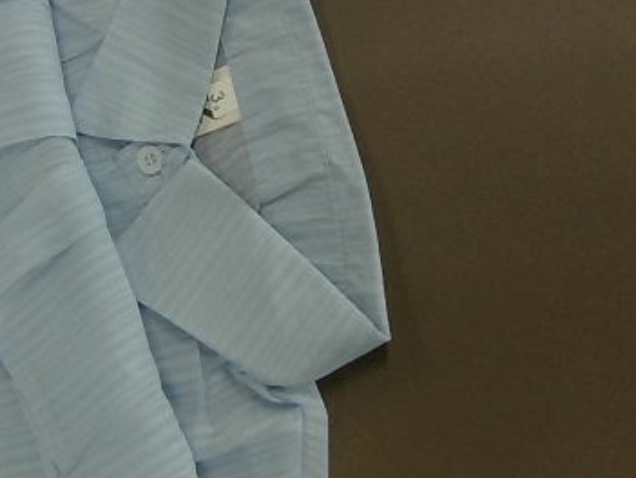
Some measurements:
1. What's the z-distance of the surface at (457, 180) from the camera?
32.2 centimeters
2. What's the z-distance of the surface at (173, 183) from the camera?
34.1 centimeters
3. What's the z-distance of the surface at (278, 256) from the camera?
32.8 centimeters
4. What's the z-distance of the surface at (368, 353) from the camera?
32.3 centimeters
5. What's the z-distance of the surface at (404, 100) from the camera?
32.9 centimeters
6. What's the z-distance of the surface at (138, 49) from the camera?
34.5 centimeters
